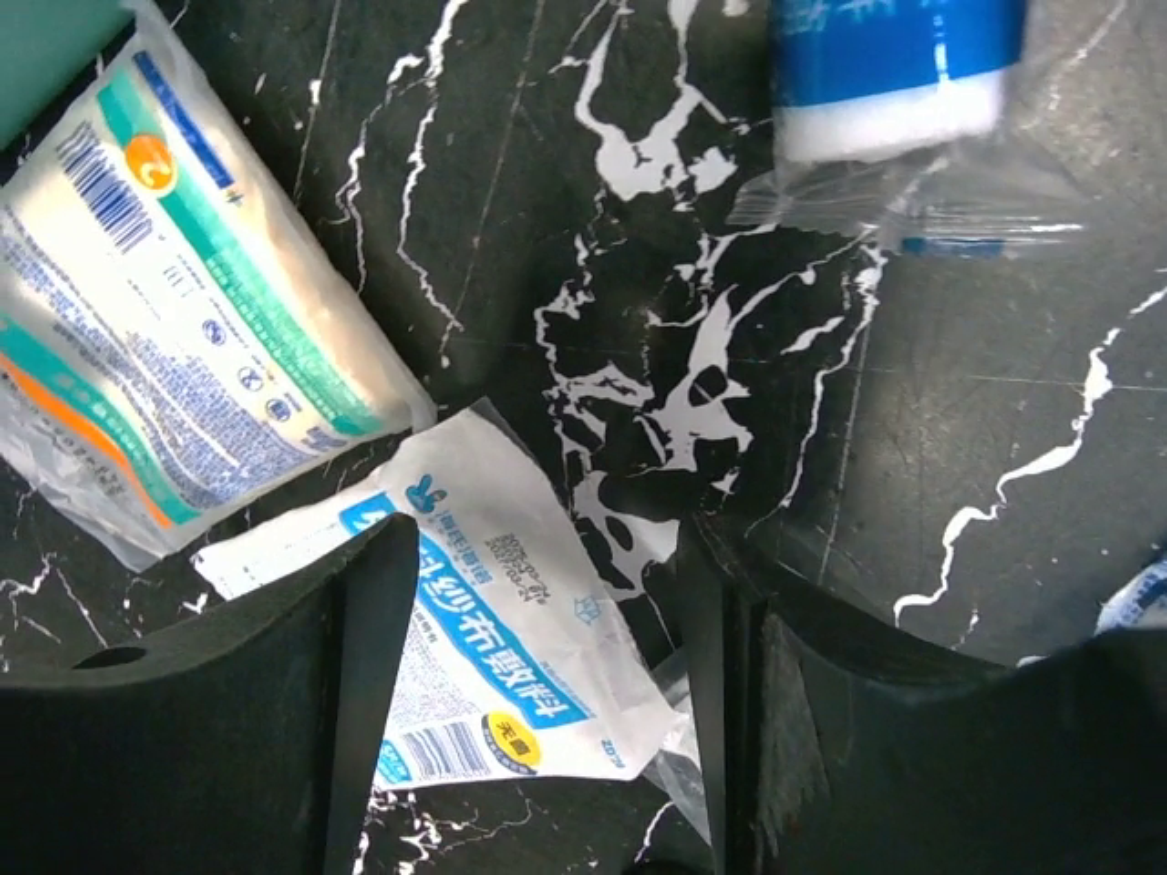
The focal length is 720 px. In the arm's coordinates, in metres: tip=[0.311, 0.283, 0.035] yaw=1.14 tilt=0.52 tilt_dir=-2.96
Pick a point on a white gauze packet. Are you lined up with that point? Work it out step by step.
White gauze packet: pixel (524, 682)
Going straight down, the gripper lands at: (545, 525)
Gap right in the image ≈ -0.005 m
Gap up in the image ≈ -0.043 m
Image right, in the arm's axes = (cos(yaw), sin(yaw)) = (cos(1.14), sin(1.14)) = (0.418, 0.909)
Image up, in the arm's axes = (-sin(yaw), cos(yaw)) = (-0.909, 0.418)
Move = gap right · image right + gap up · image up = -0.005 · (0.418, 0.909) + (-0.043) · (-0.909, 0.418) = (0.037, -0.023) m
Goal = tip + move = (0.311, 0.283) + (0.037, -0.023) = (0.348, 0.260) m
Length of the move = √(0.037² + (-0.023)²) = 0.044 m
Lined up (within 0.02 m)? 0.044 ≥ 0.02, so no
